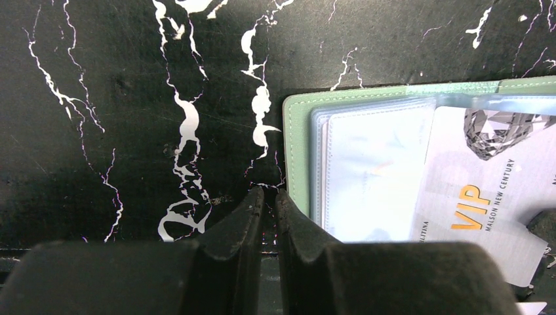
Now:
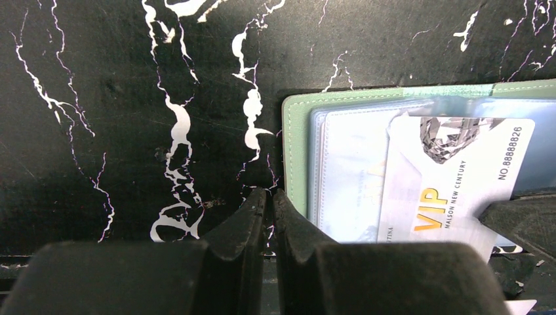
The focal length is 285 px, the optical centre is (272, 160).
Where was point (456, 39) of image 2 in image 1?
[468, 36]
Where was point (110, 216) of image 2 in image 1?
[119, 211]
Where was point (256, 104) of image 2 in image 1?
[265, 101]
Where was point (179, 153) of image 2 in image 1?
[188, 150]
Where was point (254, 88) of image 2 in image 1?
[263, 85]
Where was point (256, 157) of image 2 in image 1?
[264, 154]
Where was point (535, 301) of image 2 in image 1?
[545, 303]
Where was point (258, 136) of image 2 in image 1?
[266, 133]
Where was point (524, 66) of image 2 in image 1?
[539, 64]
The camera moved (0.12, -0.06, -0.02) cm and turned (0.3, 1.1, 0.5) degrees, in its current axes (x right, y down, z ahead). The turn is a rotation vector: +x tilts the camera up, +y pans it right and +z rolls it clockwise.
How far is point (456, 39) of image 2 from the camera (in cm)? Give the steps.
Match in image 1: (468, 36)
Lens distortion: small
Corrected for the turn = (468, 36) rotated by (-0.3, -1.1, -0.5) degrees = (459, 38)
Parallax in x = 459 - 456 = 3 px, too small to triangulate
Depth ≈ 12.7 cm
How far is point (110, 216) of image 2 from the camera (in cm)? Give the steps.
Match in image 1: (119, 211)
Lens distortion: small
Corrected for the turn = (119, 211) rotated by (-0.3, -1.1, -0.5) degrees = (112, 214)
Parallax in x = 112 - 110 = 2 px, too small to triangulate
Depth ≈ 14.5 cm
